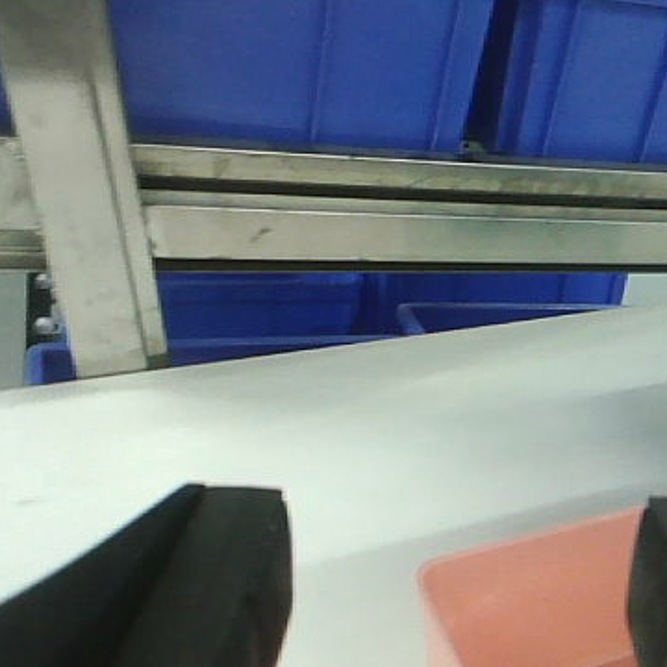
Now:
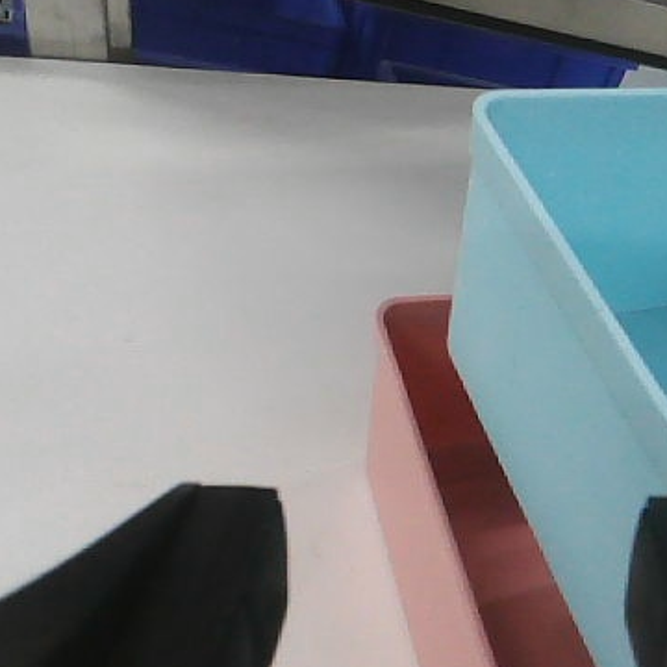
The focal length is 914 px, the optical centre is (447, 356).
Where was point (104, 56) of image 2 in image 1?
[144, 365]
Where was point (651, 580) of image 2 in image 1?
on the gripper
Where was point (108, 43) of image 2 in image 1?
[146, 354]
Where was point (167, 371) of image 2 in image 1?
hidden
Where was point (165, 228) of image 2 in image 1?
hidden
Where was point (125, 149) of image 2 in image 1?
[169, 448]
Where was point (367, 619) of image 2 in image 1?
out of view
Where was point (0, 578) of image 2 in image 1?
out of view
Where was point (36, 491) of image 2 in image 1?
out of view
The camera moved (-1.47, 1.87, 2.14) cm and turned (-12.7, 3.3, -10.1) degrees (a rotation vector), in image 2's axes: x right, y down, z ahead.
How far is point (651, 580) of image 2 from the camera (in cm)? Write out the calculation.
In image 1: it moves with the camera, so can't triangulate
Depth by eye ≈ 10.3 cm
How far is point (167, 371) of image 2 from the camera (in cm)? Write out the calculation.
In image 1: hidden, so can't triangulate
Depth by eye ≈ 43.4 cm
